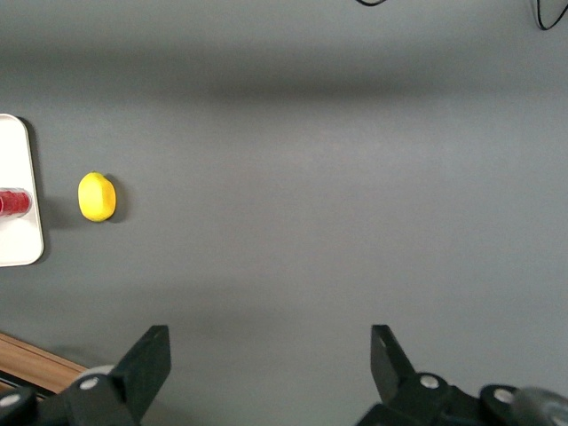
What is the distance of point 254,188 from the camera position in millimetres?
584

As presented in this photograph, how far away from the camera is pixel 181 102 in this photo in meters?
0.565

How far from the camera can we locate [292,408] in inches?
25.19

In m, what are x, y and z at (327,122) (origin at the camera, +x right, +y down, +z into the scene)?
(0.063, -0.144, 0.572)

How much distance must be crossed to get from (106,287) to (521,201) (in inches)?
28.15

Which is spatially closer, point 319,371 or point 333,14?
point 333,14

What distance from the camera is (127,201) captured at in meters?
0.583

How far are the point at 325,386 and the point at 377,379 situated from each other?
56.2cm

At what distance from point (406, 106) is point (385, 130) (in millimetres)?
50

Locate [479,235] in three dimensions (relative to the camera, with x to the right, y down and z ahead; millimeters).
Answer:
(322, 43, 600)

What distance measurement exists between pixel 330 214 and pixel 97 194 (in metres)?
0.365

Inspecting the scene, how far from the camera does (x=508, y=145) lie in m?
0.583

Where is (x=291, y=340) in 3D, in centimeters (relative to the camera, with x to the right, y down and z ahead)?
(0.4, 22.8, 61.9)

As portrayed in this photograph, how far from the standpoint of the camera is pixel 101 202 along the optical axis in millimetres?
538

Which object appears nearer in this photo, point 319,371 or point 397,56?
point 397,56

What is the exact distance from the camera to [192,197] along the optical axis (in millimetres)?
584

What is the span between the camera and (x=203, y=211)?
58.7 cm

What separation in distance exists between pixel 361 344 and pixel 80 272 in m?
0.502

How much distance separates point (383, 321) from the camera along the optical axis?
0.627 metres

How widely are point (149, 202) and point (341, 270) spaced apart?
0.341 meters

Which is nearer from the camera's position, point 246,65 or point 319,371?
point 246,65
